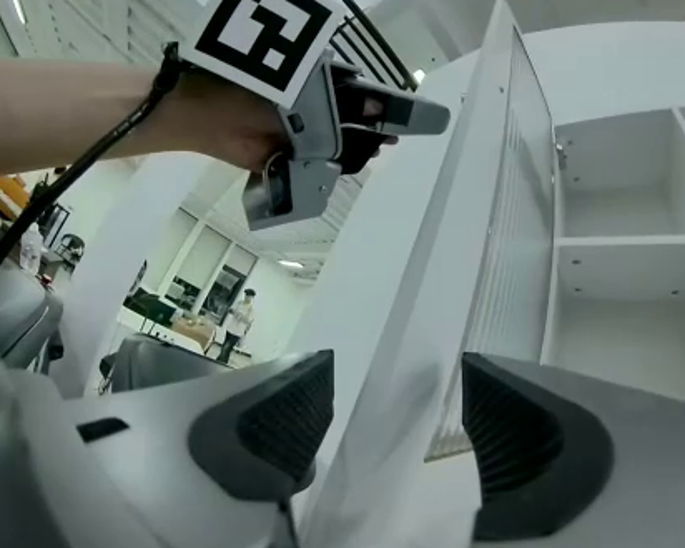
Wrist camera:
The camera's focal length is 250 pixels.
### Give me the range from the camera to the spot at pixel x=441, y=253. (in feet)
about 0.4 feet

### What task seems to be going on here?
Someone seems to be using hand-held grippers to open or close a cabinet.

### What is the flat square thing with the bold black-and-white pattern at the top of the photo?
It is a printed visual marker, like the tags used for camera tracking.

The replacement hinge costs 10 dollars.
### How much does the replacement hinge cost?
10 dollars

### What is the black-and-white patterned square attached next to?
It is next to a person's hand, on the grey gripper device they are holding.

